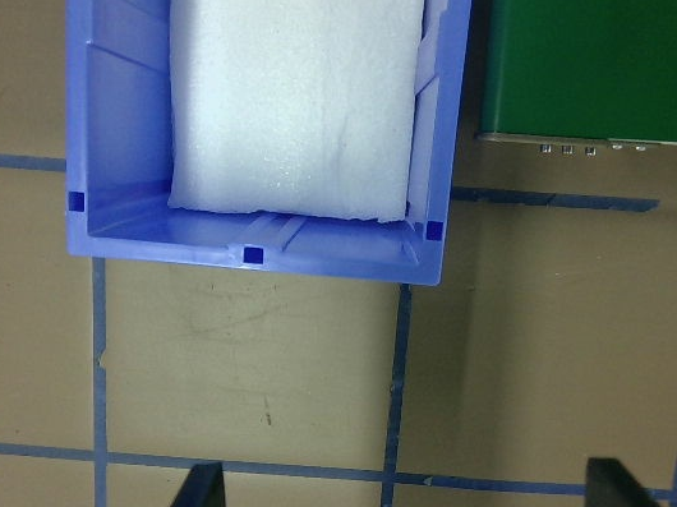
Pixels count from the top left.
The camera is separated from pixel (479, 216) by 0.44 m.
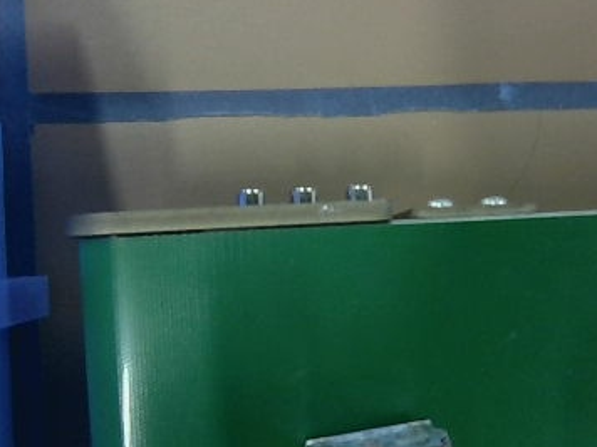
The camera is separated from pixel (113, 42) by 0.26 m.
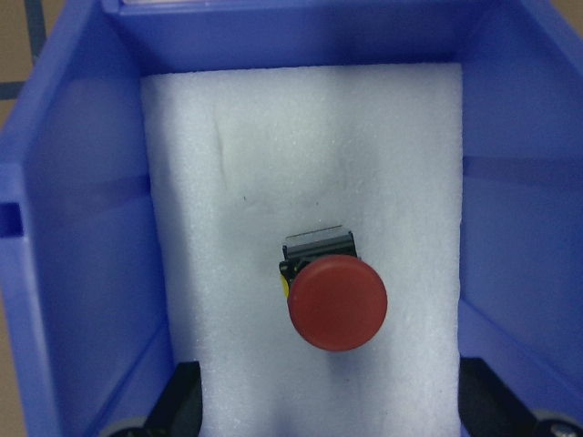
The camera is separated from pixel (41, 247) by 0.13 m.
